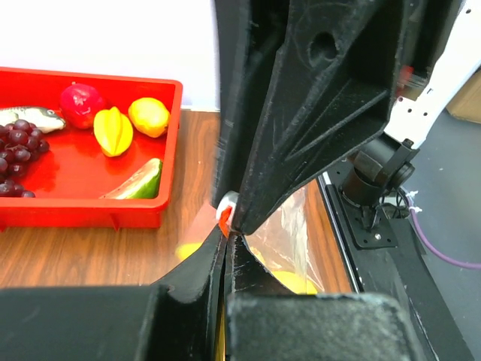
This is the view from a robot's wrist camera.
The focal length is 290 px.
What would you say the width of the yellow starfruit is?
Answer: Close to 6.6cm.
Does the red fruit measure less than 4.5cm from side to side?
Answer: No.
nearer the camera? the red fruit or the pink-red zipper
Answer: The pink-red zipper is the nearer one.
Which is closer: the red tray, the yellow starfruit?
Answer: Closer: the red tray
